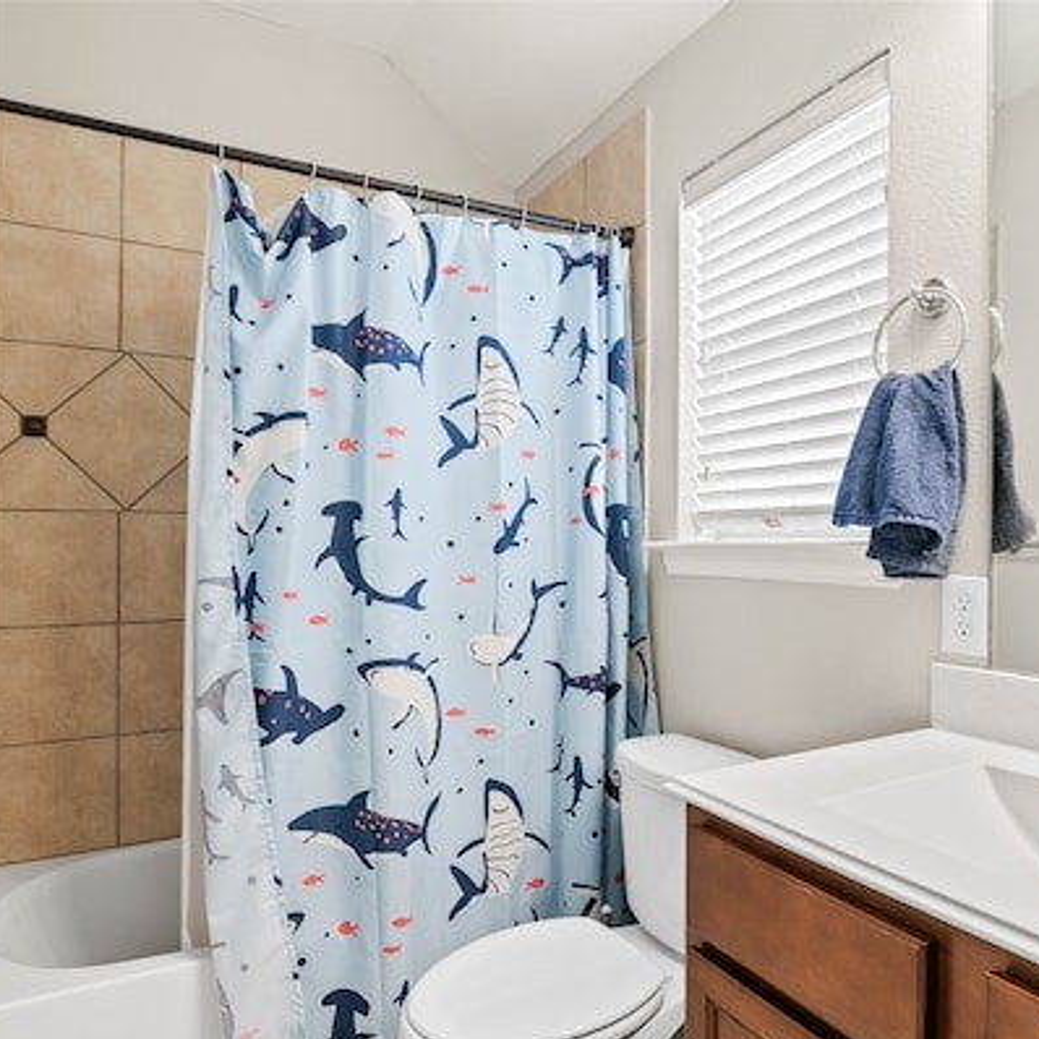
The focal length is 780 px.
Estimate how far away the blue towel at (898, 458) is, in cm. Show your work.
Edge pixels: (940, 365), (898, 577)
Physical size ≈ 33.9 cm
Size in the image = √((940 - 898)² + (577 - 365)²) = 216 px
Distance from the camera = focal length × physical size / size in the image = 780 × 33.9 / 216 = 122.4 cm
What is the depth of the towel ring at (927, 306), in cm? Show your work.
Edge pixels: (951, 283), (880, 379)
Physical size ≈ 19.8 cm
Size in the image = √((951 - 880)² + (379 - 283)²) = 119 px
Distance from the camera = focal length × physical size / size in the image = 780 × 19.8 / 119 = 129.8 cm
